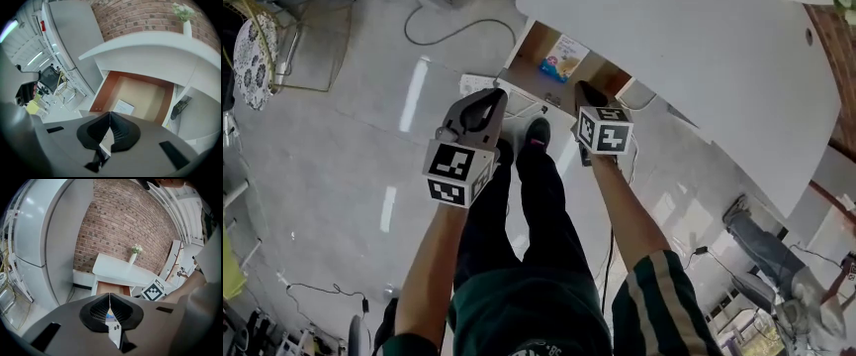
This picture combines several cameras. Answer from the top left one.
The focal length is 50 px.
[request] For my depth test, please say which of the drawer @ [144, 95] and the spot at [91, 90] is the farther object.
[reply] The spot at [91, 90]
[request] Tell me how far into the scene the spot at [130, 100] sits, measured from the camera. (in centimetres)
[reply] 25.8 centimetres
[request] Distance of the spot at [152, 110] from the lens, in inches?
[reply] 7.3 inches
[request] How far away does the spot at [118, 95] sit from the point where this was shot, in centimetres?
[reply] 30.5 centimetres
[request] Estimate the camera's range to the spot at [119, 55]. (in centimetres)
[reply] 13.0 centimetres
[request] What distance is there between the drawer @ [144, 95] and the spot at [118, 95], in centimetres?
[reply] 14.2 centimetres
